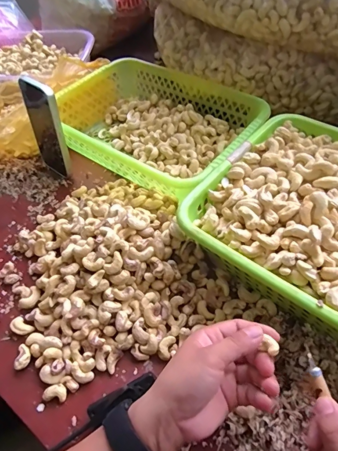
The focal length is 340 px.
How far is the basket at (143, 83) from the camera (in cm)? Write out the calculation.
Edge pixels: (57, 93), (232, 152)
Real size ≈ 30.5 cm
Size in pixels = √((232 − 57)² + (152 − 93)²) = 185 px
Depth = focal length × real size / size in pixels = 340 × 30.5 / 185 = 56.1 cm
